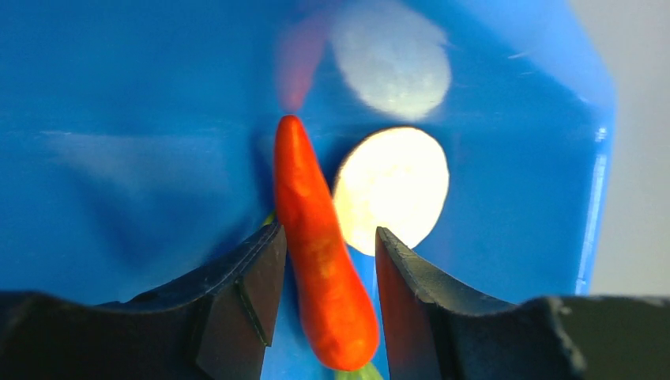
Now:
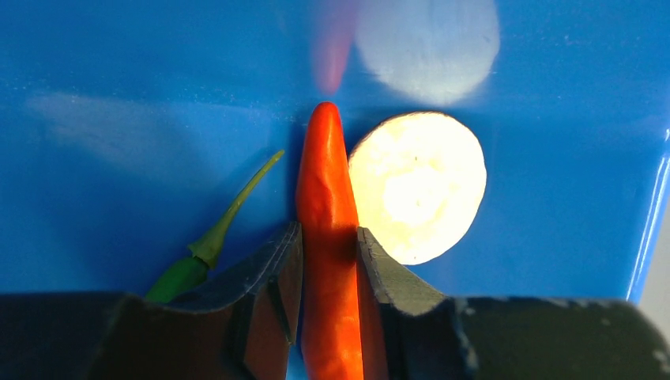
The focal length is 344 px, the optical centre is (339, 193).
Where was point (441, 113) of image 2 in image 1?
[412, 127]
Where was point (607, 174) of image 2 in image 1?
[552, 170]
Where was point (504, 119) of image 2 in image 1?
[466, 129]
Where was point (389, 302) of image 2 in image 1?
on the gripper
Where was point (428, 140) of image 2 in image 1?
[401, 150]
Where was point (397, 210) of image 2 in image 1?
[380, 210]
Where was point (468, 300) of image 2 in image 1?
on the gripper
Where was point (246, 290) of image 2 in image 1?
on the gripper
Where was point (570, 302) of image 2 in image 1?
on the gripper
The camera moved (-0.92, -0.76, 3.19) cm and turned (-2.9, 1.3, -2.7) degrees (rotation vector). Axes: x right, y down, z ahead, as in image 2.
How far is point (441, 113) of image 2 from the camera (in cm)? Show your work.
In image 1: (412, 127)
Lens distortion: small
Without the rotation = (412, 127) rotated by (2.9, -1.3, 2.7) degrees = (408, 112)
Disparity in x = 408 - 441 = -33 px
Pixels from centre = 408 - 339 = 69 px
Depth = (focal length * move right - pixels from centre * move ahead) / disparity = (344 * (-0.92) - 69 * 3.19) / (-33) = (-316.48 - 220.11) / (-33) = -536.59 / (-33) = 16.3 cm
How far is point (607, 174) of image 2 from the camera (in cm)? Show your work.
In image 1: (552, 170)
Lens distortion: small
Without the rotation = (552, 170) rotated by (2.9, -1.3, 2.7) degrees = (543, 163)
Disparity in x = 543 - 607 = -64 px
Pixels from centre = 543 - 339 = 204 px
Depth = (focal length * move right - pixels from centre * move ahead) / disparity = (344 * (-0.92) - 204 * 3.19) / (-64) = (-316.48 - 650.76) / (-64) = -967.24 / (-64) = 15.1 cm
